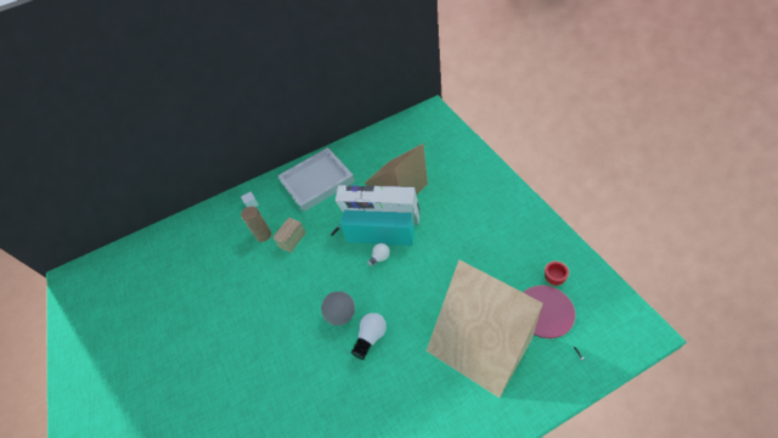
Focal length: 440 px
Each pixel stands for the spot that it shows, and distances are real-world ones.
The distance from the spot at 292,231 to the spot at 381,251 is 179 mm.
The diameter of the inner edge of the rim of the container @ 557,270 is 29 mm.
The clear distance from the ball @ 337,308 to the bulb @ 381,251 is 72 mm.
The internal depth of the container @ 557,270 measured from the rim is 16 mm.
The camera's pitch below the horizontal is 53°.
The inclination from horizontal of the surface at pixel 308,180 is 0°.
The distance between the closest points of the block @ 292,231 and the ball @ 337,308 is 147 mm.
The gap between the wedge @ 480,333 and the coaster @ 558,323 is 11 mm.
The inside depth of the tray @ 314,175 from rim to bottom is 13 mm.
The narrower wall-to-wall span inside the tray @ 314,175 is 96 mm.
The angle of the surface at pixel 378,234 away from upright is 0°.
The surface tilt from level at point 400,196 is 15°.
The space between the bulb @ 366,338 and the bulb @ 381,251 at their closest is 95 mm.
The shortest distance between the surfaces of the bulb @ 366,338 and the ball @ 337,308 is 18 mm.
